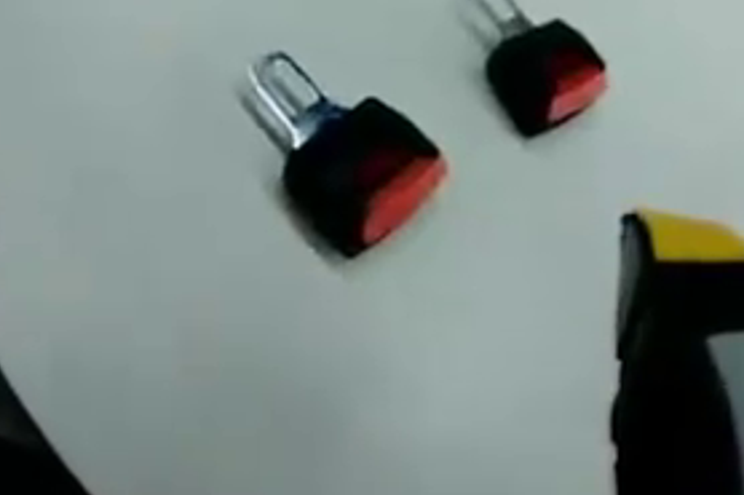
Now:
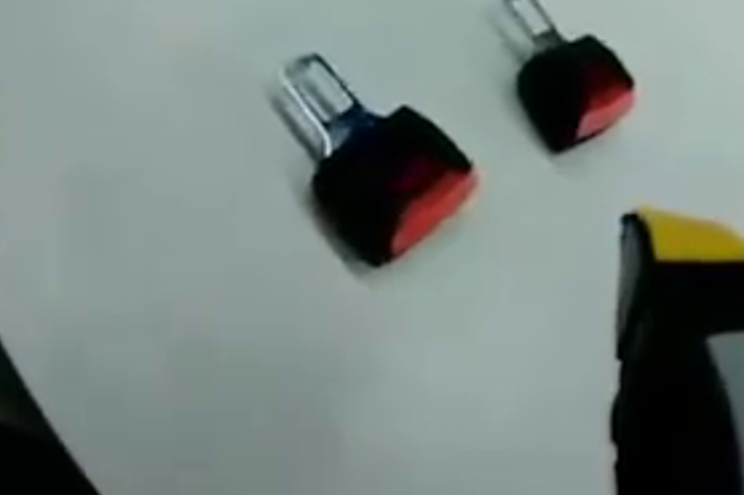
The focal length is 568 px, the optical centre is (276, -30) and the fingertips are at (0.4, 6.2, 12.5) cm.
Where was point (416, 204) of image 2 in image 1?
[385, 193]
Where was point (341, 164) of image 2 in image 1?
[310, 157]
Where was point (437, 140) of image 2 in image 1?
[404, 129]
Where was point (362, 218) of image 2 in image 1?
[334, 209]
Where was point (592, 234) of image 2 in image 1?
[571, 220]
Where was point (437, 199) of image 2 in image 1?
[407, 187]
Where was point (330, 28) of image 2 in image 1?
[295, 26]
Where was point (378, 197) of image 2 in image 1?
[348, 188]
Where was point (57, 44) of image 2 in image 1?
[30, 52]
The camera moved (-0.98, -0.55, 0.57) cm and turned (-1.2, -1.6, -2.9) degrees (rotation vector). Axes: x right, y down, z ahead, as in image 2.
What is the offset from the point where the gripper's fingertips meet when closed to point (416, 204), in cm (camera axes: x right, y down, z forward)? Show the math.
In image 1: (385, 193)
Lens distortion: too large to triangulate
Depth by eye ≈ 18.0 cm
Right of the camera ≈ 4.8 cm
Down from the camera ≈ 8.1 cm
From the fingertips = (right, down, depth) - fingertips = (4.8, 8.1, 18.0) - (0.4, 6.2, 12.5) = (4.4, 1.9, 5.5) cm
Between the fingers? no
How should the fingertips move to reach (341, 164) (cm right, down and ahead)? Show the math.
In image 1: (310, 157)
Lens distortion: too large to triangulate
Depth by eye ≈ 19.6 cm
Right of the camera ≈ 2.3 cm
Down from the camera ≈ 7.0 cm
From the fingertips = (right, down, depth) - fingertips = (2.3, 7.0, 19.6) - (0.4, 6.2, 12.5) = (1.9, 0.8, 7.1) cm
Between the fingers? no
